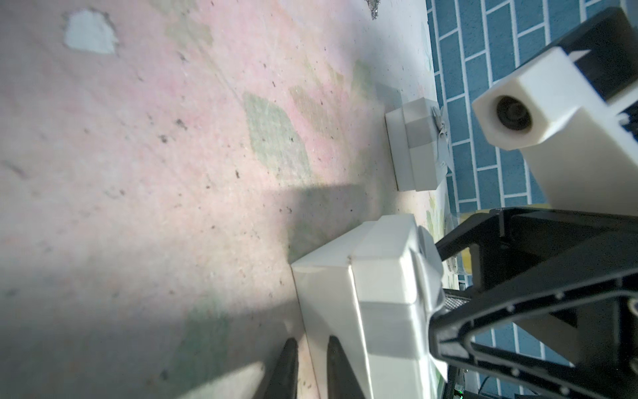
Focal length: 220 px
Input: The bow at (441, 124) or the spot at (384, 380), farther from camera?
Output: The bow at (441, 124)
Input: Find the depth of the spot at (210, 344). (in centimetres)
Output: 7.0 cm
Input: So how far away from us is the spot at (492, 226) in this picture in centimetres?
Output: 14.7 cm
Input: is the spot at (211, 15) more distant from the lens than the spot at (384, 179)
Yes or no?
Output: No
